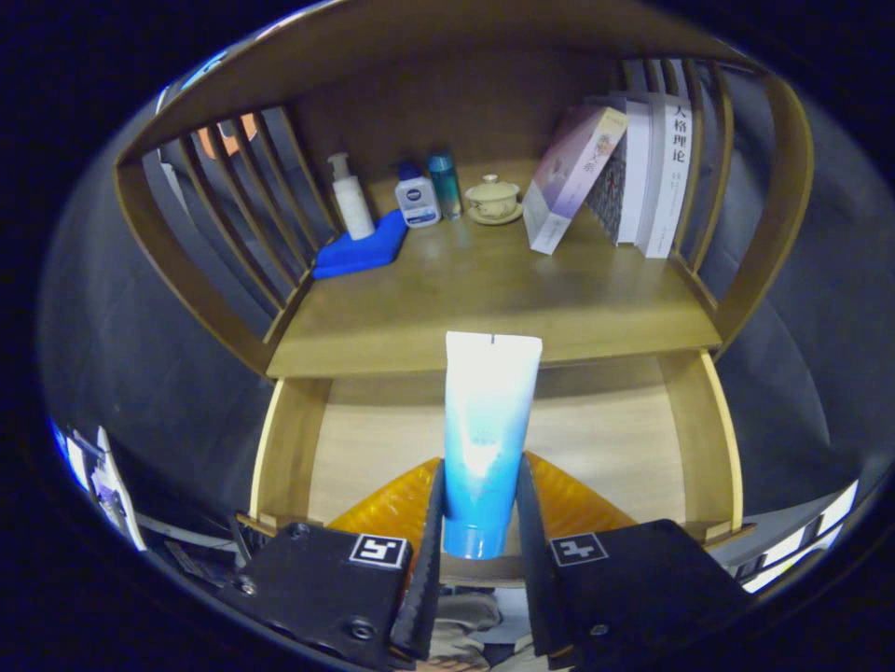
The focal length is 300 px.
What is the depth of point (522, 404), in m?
0.12
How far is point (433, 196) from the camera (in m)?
0.42
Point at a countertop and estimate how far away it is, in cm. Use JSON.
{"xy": [496, 300], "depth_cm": 33.2}
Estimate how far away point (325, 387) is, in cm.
40.7
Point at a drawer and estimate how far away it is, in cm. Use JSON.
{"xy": [609, 439], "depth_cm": 32.5}
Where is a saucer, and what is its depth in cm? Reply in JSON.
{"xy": [492, 222], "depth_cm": 42.7}
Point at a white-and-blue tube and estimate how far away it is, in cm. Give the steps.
Position in the image: (486, 439)
Opposite edges: (444, 445), (523, 447)
Size in the image = √((523 − 444)² + (447 − 445)²) = 79 px
Real size ≈ 3.3 cm
Depth = focal length × real size / size in the image = 300 × 3.3 / 79 = 12.5 cm
